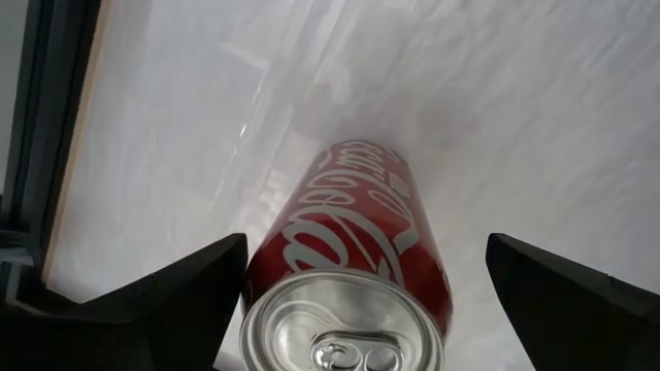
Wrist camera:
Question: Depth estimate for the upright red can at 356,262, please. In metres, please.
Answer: 0.085 metres.

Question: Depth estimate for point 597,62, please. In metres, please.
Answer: 0.164 metres.

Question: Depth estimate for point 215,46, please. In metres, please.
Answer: 0.180 metres.

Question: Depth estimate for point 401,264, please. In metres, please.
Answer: 0.090 metres.

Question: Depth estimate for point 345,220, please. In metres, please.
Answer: 0.097 metres.

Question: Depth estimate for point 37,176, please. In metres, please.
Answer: 0.210 metres.

